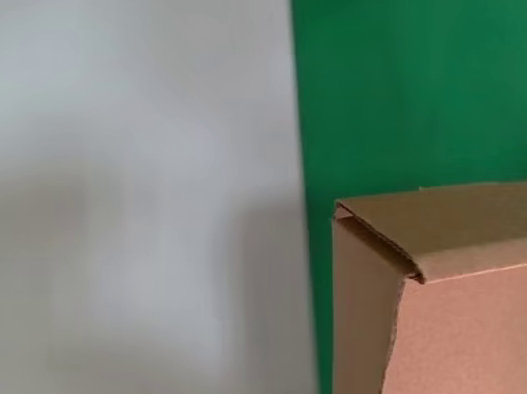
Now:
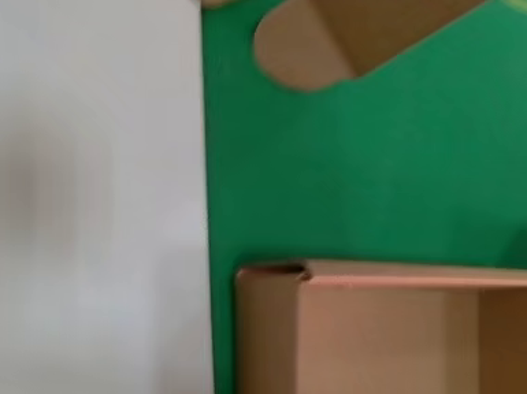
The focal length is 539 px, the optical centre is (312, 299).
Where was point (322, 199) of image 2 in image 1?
[386, 57]
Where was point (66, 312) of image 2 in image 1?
[197, 122]
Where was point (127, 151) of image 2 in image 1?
[235, 5]
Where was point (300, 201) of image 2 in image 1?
[368, 57]
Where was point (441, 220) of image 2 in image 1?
[490, 86]
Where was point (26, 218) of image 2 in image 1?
[168, 49]
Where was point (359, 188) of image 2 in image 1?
[417, 50]
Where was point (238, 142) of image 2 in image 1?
[318, 5]
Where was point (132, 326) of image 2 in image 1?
[244, 139]
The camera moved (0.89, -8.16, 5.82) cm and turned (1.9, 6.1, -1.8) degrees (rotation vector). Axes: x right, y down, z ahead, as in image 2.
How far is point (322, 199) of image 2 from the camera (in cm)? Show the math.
In image 1: (386, 57)
Lens distortion: small
With the camera's turn undone = (386, 57) rotated by (-1.9, -6.1, 1.8) degrees = (335, 82)
Shift in y = 82 - 199 = -117 px
Pixels from centre = 82 - 299 = -217 px
Depth = (focal length * move down - pixels from centre * move ahead) / shift = (539 * (-8.16) - (-217) * 5.82) / (-117) = (-4398.24 - (-1262.94)) / (-117) = -3135.3 / (-117) = 26.8 cm
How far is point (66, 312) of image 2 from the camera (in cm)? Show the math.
In image 1: (197, 122)
Lens distortion: small
With the camera's turn undone = (197, 122) rotated by (-1.9, -6.1, 1.8) degrees = (142, 132)
Shift in y = 132 - 312 = -180 px
Pixels from centre = 132 - 299 = -167 px
Depth = (focal length * move down - pixels from centre * move ahead) / shift = (539 * (-8.16) - (-167) * 5.82) / (-180) = (-4398.24 - (-971.94)) / (-180) = -3426.3 / (-180) = 19.0 cm
